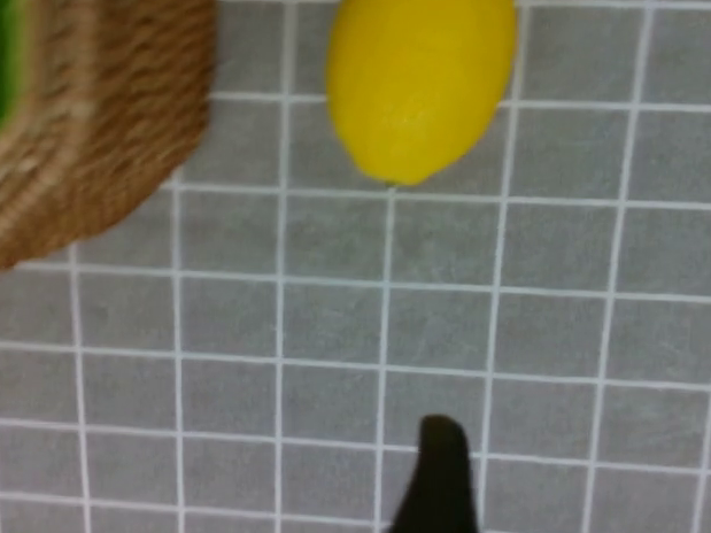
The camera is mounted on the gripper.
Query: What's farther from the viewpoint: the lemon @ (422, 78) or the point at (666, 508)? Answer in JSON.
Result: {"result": "point at (666, 508)"}
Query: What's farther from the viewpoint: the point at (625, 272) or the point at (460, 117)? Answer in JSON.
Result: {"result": "point at (625, 272)"}
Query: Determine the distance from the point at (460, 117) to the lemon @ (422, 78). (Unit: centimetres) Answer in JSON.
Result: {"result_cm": 2.0}
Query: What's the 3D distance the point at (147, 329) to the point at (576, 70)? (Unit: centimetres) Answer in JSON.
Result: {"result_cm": 21.3}
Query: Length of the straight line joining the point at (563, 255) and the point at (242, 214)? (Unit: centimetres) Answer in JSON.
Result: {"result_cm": 13.7}
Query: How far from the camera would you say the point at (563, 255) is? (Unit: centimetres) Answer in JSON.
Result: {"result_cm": 29.4}
